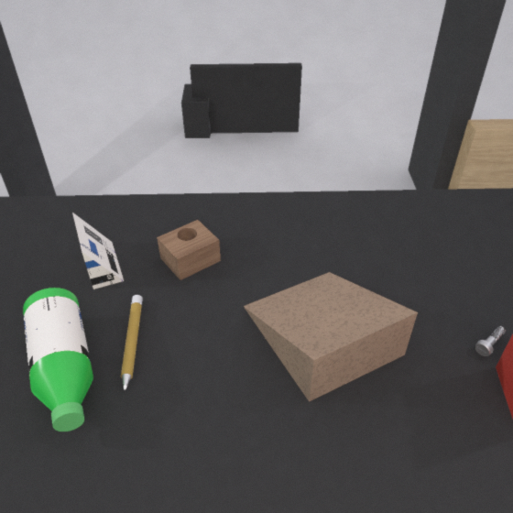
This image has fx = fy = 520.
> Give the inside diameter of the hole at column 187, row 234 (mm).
28
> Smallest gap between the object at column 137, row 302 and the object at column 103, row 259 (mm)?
43
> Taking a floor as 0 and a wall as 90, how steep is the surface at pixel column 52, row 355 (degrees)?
2
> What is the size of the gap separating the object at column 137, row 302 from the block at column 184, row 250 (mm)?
59
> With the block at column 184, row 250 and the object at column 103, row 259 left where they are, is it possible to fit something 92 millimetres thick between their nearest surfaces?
no
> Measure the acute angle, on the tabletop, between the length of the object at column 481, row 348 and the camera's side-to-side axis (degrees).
43
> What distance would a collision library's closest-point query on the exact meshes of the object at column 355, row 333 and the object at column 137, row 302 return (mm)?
130
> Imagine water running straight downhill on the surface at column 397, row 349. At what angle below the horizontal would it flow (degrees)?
90
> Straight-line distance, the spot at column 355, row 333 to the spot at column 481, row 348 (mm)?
170
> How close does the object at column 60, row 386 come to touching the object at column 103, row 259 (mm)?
48
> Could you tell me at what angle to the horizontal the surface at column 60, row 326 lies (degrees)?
20
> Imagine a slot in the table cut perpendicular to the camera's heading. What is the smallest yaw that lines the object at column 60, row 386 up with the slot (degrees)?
68
